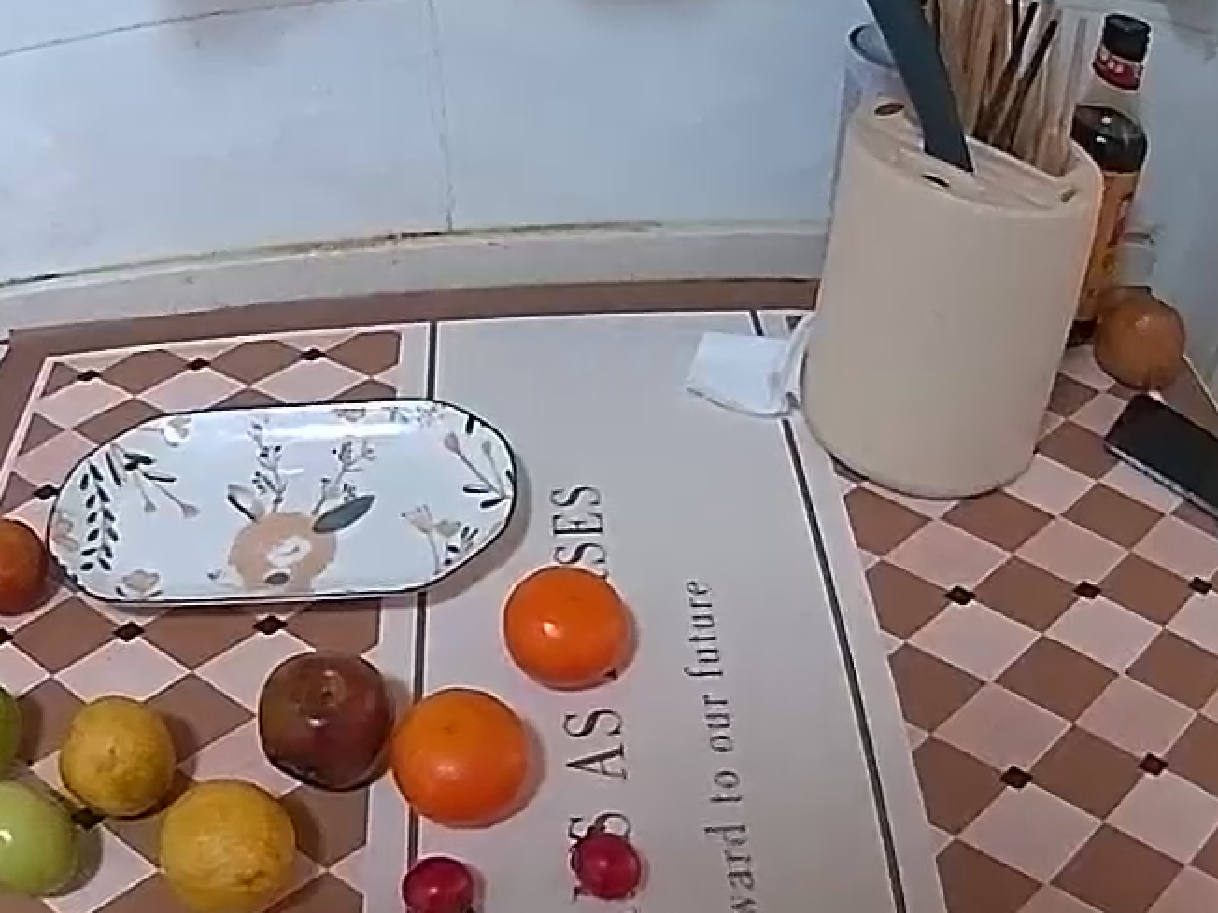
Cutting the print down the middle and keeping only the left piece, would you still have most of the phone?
No.
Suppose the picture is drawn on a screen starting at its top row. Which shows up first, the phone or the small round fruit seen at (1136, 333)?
The small round fruit.
